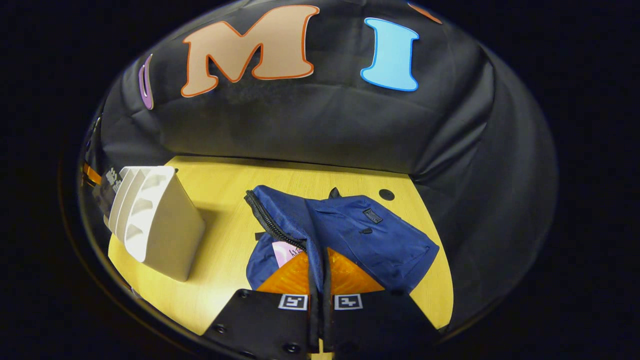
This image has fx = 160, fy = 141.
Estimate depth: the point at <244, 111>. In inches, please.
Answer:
15.4 in, roughly.
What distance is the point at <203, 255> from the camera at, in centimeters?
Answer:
26.6 cm from the camera.
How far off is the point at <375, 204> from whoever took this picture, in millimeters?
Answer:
Maybe 419 mm.
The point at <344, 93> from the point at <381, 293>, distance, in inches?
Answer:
Looks like 17.4 in.
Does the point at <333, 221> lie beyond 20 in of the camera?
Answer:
No
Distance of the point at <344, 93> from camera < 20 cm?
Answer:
No
